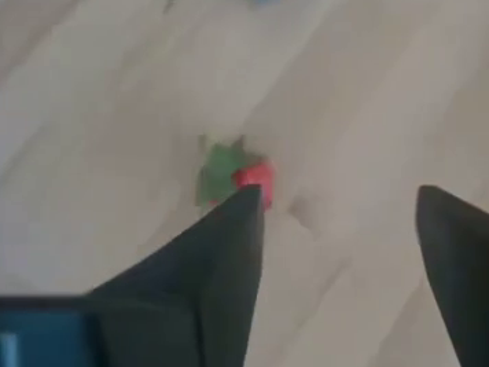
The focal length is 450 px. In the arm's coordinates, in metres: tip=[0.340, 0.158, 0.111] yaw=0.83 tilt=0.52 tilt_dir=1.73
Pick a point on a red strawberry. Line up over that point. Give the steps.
Red strawberry: at (238, 173)
Where the gripper would land: (228, 188)
Error right in the image ~ 0.004 m
Error up in the image ~ 0.006 m
Image right, in the arm's axes = (cos(yaw), sin(yaw)) = (cos(0.83), sin(0.83)) = (0.675, 0.738)
Image up, in the arm's axes = (-sin(yaw), cos(yaw)) = (-0.738, 0.675)
Move = error right * image right + error up * image up = 0.004 * (0.675, 0.738) + 0.006 * (-0.738, 0.675) = (-0.002, 0.007) m
New position = tip + move = (0.340, 0.158) + (-0.002, 0.007) = (0.338, 0.165) m
Length of the move = sqrt((-0.002)**2 + 0.007**2) = 0.007 m
Lined up before the move (within 0.02 m)? 0.007 < 0.02, so yes
